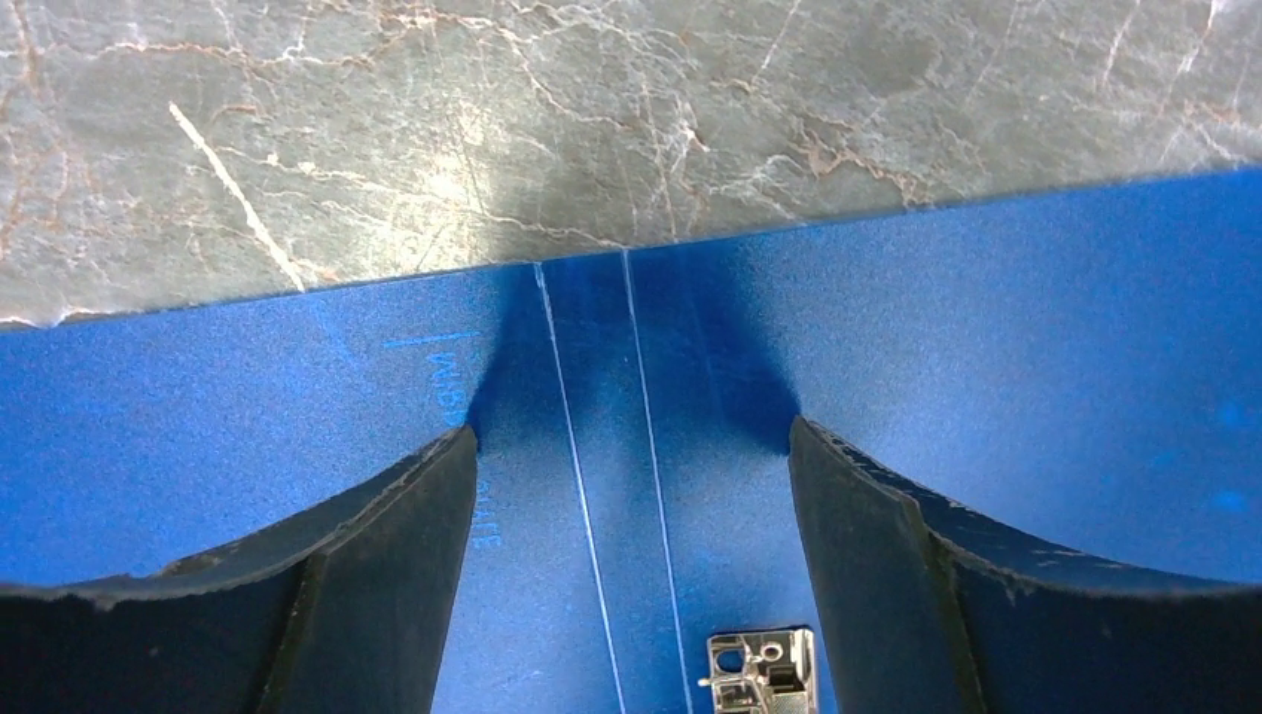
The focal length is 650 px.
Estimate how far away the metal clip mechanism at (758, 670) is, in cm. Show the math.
Physical size ≈ 2.7 cm
Endpoints: (710, 670), (814, 670)
Size in pixels = 814 − 710 = 104 px
Depth = focal length × physical size / size in pixels = 650 × 2.7 / 104 = 16.9 cm
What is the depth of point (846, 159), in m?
0.12
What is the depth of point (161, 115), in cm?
12.3
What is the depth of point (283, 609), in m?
0.07
